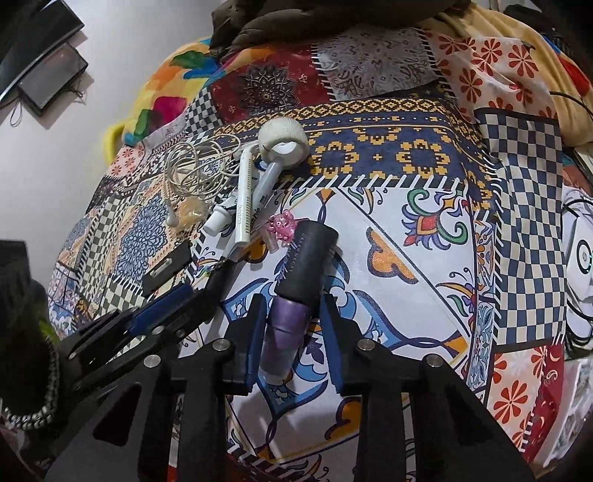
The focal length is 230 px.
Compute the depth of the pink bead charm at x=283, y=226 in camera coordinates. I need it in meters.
0.160

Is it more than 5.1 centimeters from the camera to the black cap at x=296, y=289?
yes

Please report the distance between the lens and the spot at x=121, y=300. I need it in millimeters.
214

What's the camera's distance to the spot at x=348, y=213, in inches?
5.7

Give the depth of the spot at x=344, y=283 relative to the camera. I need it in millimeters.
127

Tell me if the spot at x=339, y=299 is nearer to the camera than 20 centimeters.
yes

